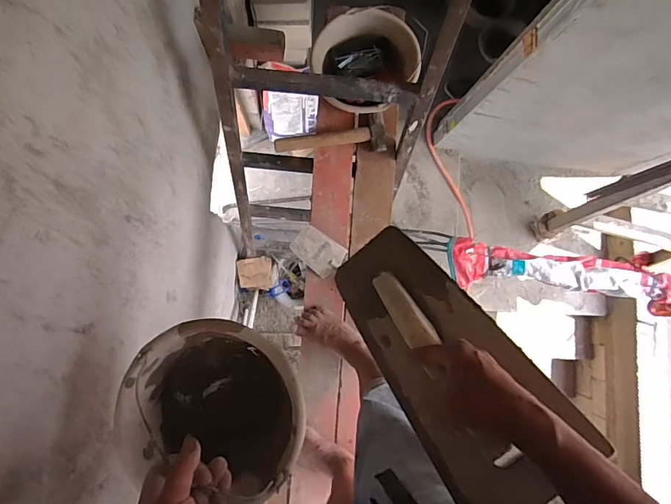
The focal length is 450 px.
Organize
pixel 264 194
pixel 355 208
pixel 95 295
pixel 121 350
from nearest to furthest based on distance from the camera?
1. pixel 95 295
2. pixel 121 350
3. pixel 355 208
4. pixel 264 194

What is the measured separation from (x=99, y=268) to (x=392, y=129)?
80.2 centimetres

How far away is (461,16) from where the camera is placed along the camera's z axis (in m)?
0.72

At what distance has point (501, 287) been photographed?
2.70 metres

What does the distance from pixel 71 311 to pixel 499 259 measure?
5.432 ft

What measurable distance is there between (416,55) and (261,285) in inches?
54.07

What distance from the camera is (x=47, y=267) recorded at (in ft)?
1.78

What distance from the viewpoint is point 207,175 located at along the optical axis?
1.33 meters

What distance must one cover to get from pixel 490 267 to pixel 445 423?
4.907ft

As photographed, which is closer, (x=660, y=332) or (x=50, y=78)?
(x=50, y=78)

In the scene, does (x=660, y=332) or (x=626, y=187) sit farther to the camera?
(x=660, y=332)

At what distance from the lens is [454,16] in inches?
28.75

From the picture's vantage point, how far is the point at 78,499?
28.18 inches

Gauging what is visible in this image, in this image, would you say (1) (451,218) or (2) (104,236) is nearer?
(2) (104,236)

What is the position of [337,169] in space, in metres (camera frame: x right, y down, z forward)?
(0.002, -0.221, 1.159)

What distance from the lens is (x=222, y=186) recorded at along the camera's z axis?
2.15m

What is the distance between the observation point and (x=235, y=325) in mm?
639

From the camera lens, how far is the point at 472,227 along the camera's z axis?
2481 millimetres

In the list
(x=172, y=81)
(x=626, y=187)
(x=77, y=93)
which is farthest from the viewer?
(x=626, y=187)

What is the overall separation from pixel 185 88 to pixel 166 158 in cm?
21.6

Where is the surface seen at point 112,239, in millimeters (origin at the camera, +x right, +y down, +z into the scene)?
(-366, -23, 717)

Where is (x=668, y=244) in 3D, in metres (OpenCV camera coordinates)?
(1.537, -0.052, 2.187)

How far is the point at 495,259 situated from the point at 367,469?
139.4cm
